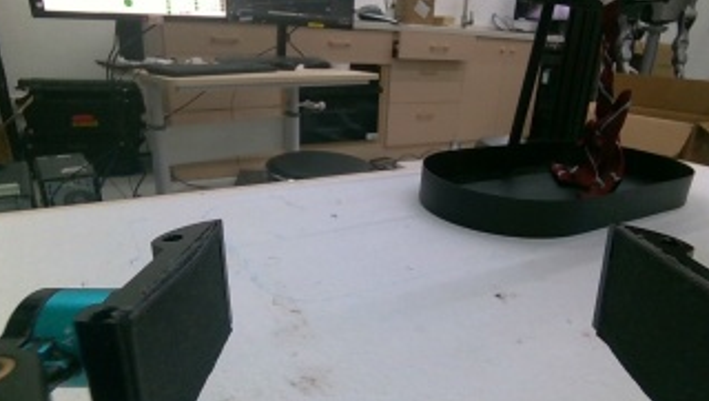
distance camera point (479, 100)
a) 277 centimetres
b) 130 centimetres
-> a)
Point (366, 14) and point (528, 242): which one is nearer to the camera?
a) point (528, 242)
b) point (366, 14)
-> a)
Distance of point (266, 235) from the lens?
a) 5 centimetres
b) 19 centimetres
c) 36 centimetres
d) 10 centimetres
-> c)
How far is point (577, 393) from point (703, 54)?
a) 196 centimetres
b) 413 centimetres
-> b)
